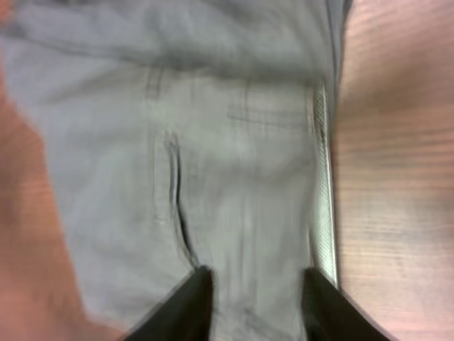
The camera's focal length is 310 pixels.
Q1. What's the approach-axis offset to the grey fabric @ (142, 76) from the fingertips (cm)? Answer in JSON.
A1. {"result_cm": 17.1}

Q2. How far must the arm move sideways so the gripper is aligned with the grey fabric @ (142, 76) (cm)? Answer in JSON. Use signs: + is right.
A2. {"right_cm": -8.9}

